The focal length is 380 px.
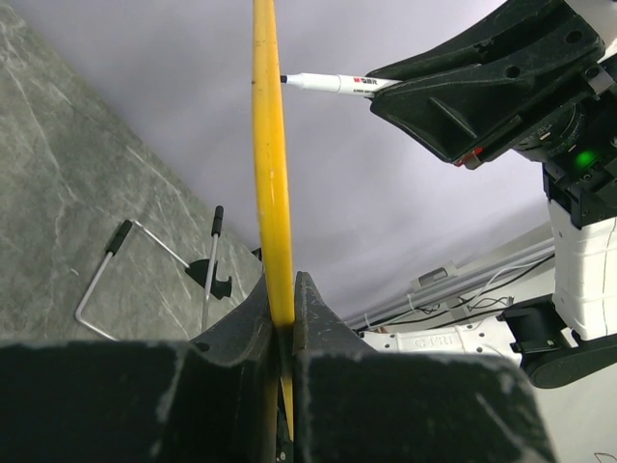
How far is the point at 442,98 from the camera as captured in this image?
0.219 m

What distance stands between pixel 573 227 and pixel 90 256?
18.74 inches

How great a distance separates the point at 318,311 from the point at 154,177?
50.5 centimetres

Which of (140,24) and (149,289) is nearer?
(149,289)

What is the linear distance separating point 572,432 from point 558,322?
1440 millimetres

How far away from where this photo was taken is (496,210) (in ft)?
2.446

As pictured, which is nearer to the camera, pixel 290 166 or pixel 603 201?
pixel 603 201

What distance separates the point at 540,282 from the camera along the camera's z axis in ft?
2.599

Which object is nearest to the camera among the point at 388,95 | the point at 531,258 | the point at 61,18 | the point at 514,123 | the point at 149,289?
the point at 388,95

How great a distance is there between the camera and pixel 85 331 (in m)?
0.346

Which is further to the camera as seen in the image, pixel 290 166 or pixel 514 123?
pixel 290 166

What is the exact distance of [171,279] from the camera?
1.570 ft

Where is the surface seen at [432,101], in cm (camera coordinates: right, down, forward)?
(7.3, -7.7, 21.8)

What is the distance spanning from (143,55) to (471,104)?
1.509 feet

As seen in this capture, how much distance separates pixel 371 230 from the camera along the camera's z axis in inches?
29.47

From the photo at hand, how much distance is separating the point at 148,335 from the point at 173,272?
9.9 centimetres

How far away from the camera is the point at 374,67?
0.547 m

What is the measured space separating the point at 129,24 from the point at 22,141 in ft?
0.714

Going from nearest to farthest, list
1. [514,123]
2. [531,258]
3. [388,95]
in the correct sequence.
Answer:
[388,95] < [514,123] < [531,258]

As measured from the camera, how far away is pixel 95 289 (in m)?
0.374

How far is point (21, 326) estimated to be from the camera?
0.984 ft

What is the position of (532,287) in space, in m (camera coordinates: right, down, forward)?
(0.482, 0.115, 0.800)

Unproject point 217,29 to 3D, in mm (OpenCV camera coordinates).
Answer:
(-120, -274, 501)
